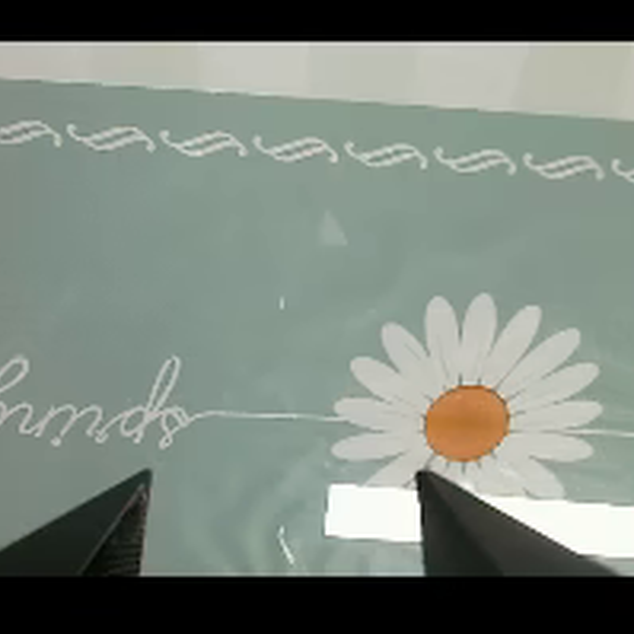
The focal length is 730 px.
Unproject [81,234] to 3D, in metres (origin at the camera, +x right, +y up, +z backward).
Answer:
(-0.096, 0.034, -0.295)

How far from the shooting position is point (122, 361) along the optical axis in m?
0.314

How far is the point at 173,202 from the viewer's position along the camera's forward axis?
29.4 cm

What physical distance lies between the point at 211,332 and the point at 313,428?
6.5 cm

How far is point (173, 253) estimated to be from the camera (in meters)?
0.300

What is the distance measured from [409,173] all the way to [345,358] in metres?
0.083

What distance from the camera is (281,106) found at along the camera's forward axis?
0.285 m

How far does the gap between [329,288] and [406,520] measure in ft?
0.409

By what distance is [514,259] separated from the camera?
0.312m

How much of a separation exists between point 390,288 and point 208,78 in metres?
0.111

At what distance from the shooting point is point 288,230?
0.301m

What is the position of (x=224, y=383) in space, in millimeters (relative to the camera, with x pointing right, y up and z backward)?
(-41, -30, -321)

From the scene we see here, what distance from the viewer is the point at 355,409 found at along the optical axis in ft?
1.081

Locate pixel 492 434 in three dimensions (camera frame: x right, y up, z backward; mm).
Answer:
(81, -54, -339)

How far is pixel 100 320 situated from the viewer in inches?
12.09

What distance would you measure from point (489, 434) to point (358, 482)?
64 millimetres

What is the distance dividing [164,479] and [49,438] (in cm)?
5.5

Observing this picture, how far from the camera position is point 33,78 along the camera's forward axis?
0.274 metres
